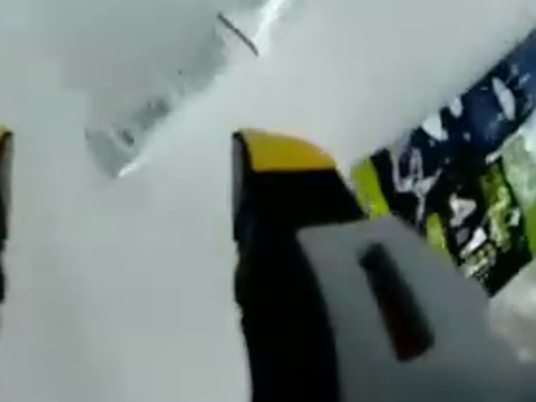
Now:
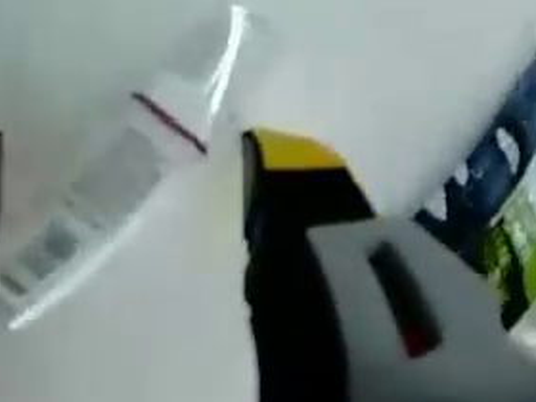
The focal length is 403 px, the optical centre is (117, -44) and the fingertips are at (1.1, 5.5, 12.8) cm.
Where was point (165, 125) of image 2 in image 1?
[235, 34]
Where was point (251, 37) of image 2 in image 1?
out of view
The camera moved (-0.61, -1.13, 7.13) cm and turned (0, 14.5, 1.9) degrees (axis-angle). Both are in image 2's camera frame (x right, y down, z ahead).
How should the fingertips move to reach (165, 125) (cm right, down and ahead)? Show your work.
In image 1: (235, 34)
Lens distortion: large, but it mostly cancels out here
Without the rotation = (235, 34) rotated by (0, -14.5, -1.9) degrees = (132, 29)
Shift in y = 29 - 125 = -96 px
Pixels from centre = 29 - (-44) = 73 px
Depth = (focal length × move down - pixels from centre × move ahead) / shift = (403 × (-1.13) - 73 × 7.13) / (-96) = (-455.39 - 520.49) / (-96) = -975.88 / (-96) = 10.2 cm
Right of the camera ≈ 1.3 cm
Down from the camera ≈ 4.6 cm
From the fingertips = (right, down, depth) - fingertips = (1.3, 4.6, 10.2) - (1.1, 5.5, 12.8) = (0.2, -0.9, -2.6) cm
Would closing now pinch that exact spot? maybe
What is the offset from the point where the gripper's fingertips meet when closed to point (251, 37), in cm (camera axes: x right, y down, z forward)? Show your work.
In image 1: out of view, so can't triangulate
Depth by eye ≈ 13.7 cm
Right of the camera ≈ 4.8 cm
Down from the camera ≈ 2.9 cm
From the fingertips = (right, down, depth) - fingertips = (4.8, 2.9, 13.7) - (1.1, 5.5, 12.8) = (3.7, -2.6, 0.9) cm
Would closing now pinch that exact spot? no
